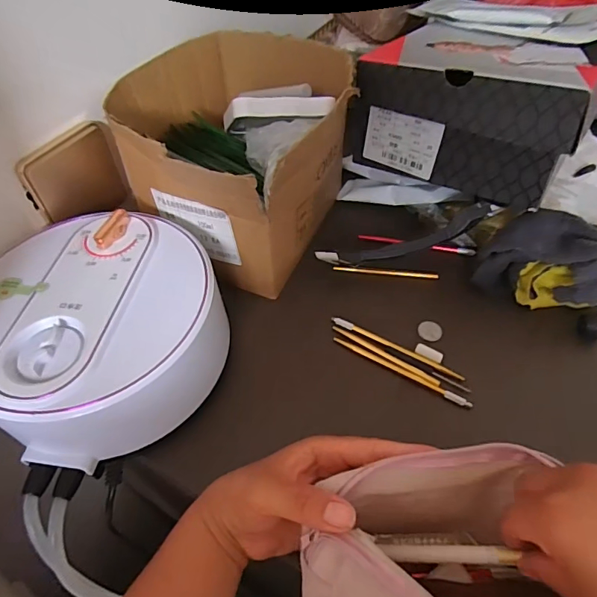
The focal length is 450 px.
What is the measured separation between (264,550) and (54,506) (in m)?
0.157

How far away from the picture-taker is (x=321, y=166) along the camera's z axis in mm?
418

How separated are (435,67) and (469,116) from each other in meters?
0.054

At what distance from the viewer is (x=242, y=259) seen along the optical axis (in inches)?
16.72

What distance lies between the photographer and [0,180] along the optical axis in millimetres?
374

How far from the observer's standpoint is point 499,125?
396mm

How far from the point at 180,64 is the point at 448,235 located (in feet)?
1.082

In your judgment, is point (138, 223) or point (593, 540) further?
point (138, 223)

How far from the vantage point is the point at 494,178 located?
0.429 metres

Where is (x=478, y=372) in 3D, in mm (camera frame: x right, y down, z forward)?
(161, 66, 401)

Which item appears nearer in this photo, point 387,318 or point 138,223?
point 138,223

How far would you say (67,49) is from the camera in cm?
40.5

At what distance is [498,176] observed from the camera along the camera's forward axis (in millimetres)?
425

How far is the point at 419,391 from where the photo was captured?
39.4cm

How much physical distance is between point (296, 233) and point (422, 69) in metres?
0.186

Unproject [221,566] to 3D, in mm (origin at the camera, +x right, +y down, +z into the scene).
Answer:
(-48, 167, 280)

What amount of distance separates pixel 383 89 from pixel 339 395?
29.5 cm

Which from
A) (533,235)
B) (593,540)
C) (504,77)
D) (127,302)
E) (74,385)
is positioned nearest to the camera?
(593,540)

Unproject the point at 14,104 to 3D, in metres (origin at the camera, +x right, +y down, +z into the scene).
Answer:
(-0.232, -0.159, 0.366)

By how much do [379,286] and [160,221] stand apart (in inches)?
8.79

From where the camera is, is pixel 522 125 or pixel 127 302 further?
pixel 522 125

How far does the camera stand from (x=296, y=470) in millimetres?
280

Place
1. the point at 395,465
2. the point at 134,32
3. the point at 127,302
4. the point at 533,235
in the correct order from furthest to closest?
1. the point at 134,32
2. the point at 533,235
3. the point at 127,302
4. the point at 395,465
